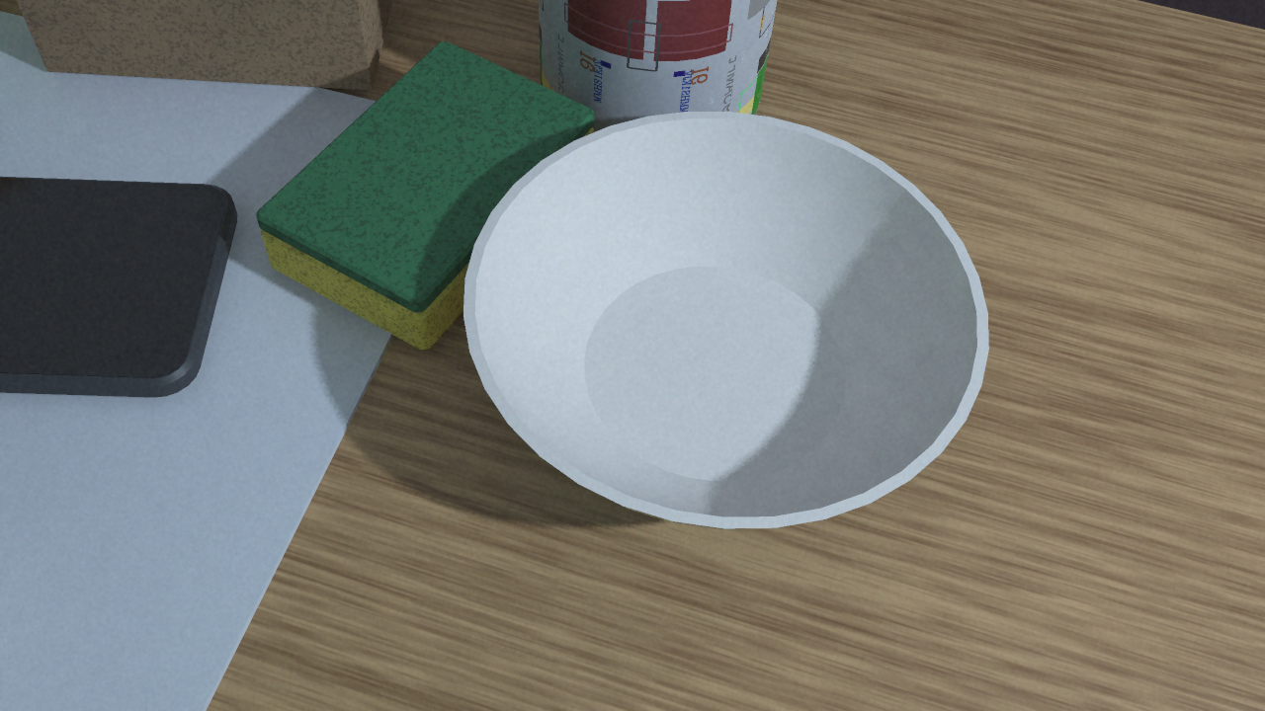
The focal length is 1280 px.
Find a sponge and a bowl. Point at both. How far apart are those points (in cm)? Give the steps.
Sponge: at (415, 190), depth ≈ 36.7 cm
Bowl: at (725, 320), depth ≈ 37.2 cm
Offset across the image ≈ 9.6 cm
Depth offset = 37.2 - 36.7 = 0.5 cm
Straight-line distance = √(offset across the image² + depth offset²) = √(9.6² + 0.5²) = 9.6 cm
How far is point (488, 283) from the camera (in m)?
0.340
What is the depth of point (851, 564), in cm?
33.3
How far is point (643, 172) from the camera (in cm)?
37.6
